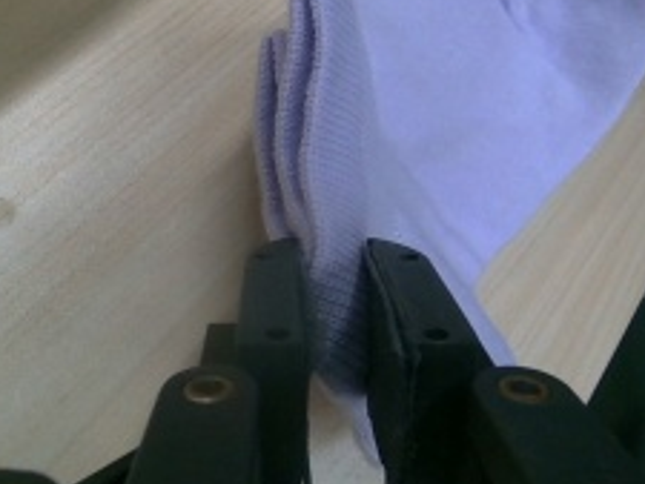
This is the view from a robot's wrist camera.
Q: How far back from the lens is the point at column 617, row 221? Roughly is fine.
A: 22 centimetres.
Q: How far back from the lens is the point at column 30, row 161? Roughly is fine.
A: 13 centimetres.
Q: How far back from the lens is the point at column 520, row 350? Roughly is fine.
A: 18 centimetres.
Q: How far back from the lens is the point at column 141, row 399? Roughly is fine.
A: 13 centimetres.
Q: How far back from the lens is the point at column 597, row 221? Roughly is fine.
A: 21 centimetres.
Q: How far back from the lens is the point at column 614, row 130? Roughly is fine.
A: 22 centimetres.
